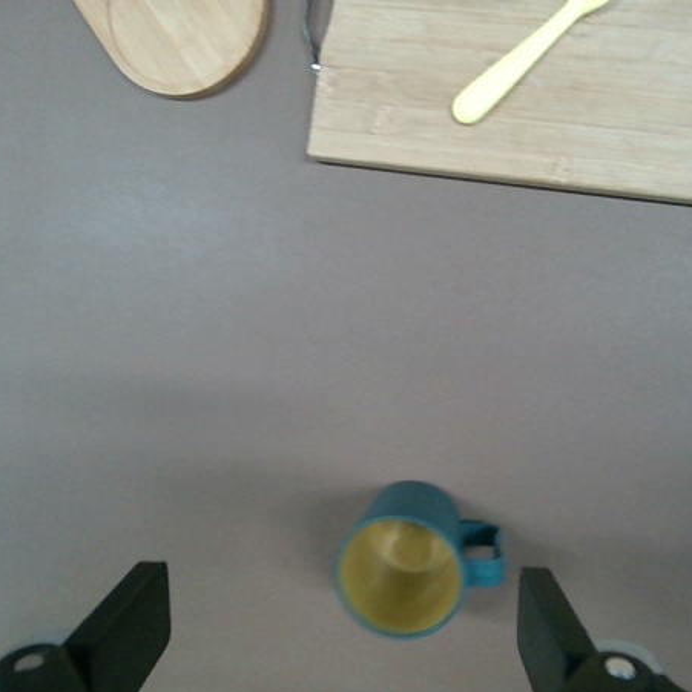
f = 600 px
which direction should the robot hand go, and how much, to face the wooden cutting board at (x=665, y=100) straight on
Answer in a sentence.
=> Move the gripper 20.2 centimeters to the right and 22.7 centimeters up.
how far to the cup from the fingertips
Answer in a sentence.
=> Distance is 29.1 centimeters.
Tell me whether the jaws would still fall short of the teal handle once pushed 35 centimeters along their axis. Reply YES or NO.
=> NO
